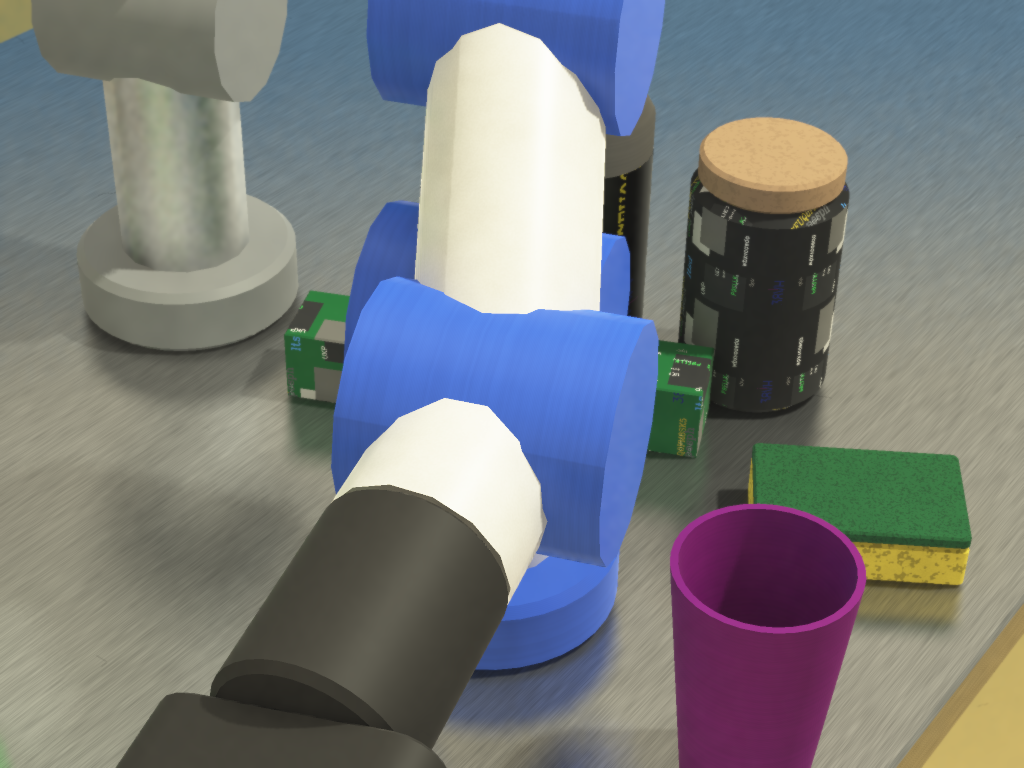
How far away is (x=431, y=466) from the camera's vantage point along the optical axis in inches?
24.13

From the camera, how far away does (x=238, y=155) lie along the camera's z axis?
977 millimetres

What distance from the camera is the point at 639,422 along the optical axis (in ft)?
2.219

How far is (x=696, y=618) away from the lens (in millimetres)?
685

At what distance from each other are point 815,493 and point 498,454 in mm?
278

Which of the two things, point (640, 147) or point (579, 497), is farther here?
point (640, 147)

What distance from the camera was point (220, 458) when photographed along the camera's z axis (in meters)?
0.921

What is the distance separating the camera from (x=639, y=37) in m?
0.717

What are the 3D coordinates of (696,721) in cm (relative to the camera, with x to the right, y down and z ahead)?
(6.8, 12.5, 72.0)

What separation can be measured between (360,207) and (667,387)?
276 millimetres

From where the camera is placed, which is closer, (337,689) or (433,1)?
(337,689)

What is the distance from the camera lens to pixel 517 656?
80.1 centimetres

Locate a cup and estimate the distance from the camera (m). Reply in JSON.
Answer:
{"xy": [754, 669], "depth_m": 0.685}

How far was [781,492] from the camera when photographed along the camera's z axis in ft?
2.830

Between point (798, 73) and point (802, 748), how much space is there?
63.2 cm

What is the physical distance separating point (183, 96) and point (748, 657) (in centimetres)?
41.8

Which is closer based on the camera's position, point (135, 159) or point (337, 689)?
point (337, 689)

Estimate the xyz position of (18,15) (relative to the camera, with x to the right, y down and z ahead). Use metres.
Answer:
(-0.718, -0.536, 2.832)
